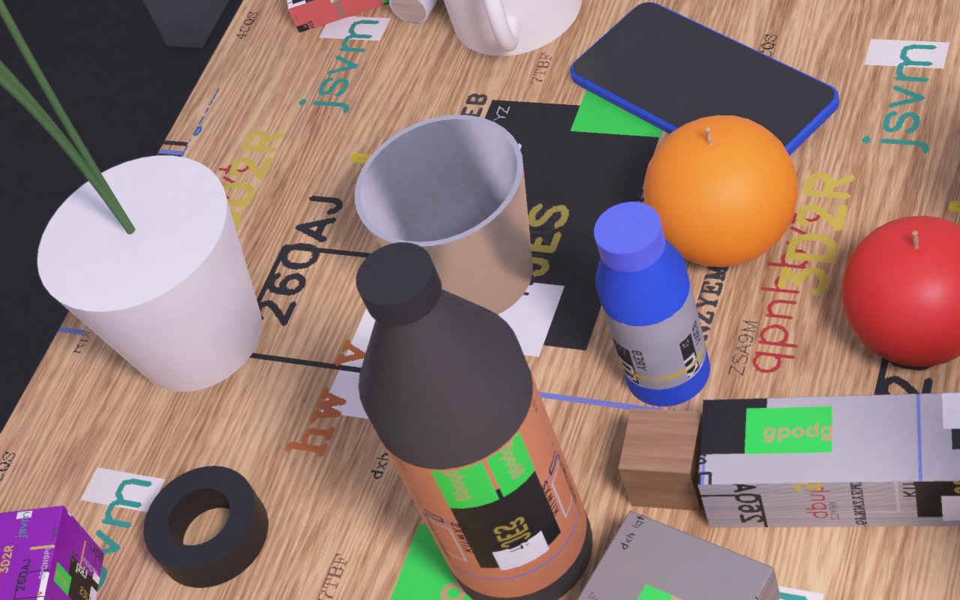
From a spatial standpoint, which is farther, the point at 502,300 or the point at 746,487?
the point at 502,300

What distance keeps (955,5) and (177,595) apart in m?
0.527

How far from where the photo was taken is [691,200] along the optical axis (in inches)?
31.32

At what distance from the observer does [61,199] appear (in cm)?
230.6

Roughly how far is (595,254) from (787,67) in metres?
0.155

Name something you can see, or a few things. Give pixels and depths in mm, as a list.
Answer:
- phone (699, 77): 918 mm
- bottle (469, 433): 640 mm

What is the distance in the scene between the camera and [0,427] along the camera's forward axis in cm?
207.1

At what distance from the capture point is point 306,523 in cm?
81.0

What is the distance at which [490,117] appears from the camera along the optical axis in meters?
0.953

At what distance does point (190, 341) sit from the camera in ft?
2.759

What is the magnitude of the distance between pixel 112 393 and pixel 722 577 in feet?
1.199

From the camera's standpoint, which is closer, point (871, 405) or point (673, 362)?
point (871, 405)

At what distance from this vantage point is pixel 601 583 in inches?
28.21

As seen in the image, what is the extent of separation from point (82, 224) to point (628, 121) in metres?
0.305

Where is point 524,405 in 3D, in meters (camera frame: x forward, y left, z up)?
(0.659, -0.018, -0.042)

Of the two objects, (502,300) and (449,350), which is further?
(502,300)

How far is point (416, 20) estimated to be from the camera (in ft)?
3.336

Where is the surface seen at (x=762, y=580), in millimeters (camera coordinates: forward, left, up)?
(698, -120, -119)
